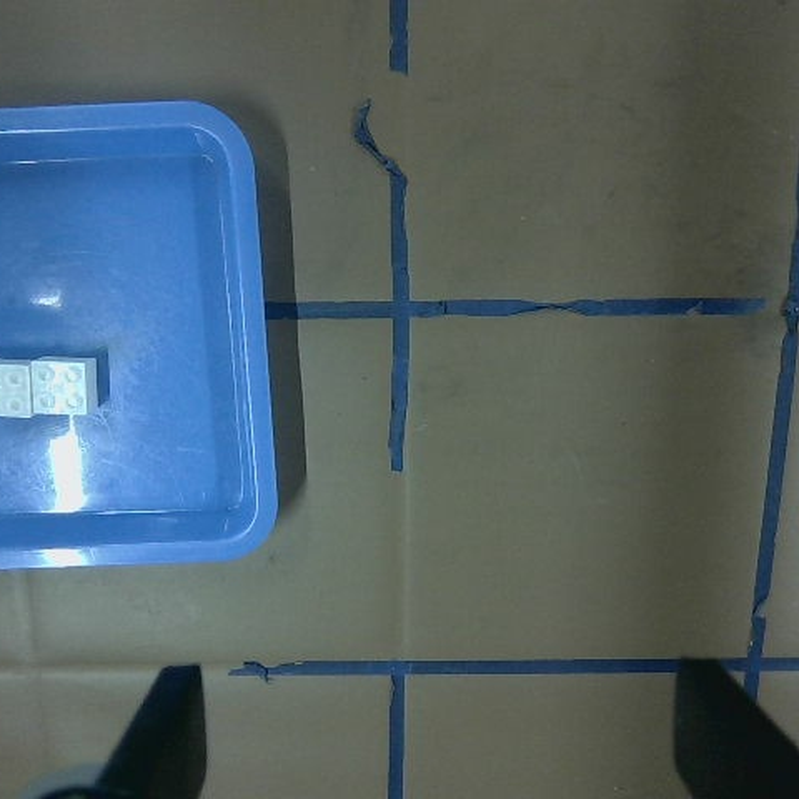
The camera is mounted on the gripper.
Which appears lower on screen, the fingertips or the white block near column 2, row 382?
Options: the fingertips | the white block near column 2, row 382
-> the fingertips
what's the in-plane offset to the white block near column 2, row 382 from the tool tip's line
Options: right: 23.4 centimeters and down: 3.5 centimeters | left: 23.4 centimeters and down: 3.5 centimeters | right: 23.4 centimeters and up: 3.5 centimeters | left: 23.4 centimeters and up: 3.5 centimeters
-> left: 23.4 centimeters and up: 3.5 centimeters
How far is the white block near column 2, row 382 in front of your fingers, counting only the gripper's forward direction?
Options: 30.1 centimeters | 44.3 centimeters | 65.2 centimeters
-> 30.1 centimeters
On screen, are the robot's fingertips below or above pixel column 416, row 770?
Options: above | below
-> above
